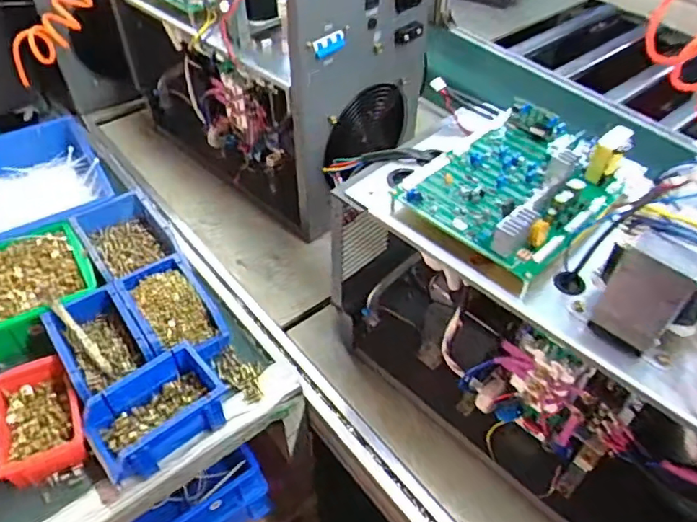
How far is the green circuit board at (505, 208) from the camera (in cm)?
61.3
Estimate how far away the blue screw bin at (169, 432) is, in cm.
70.8
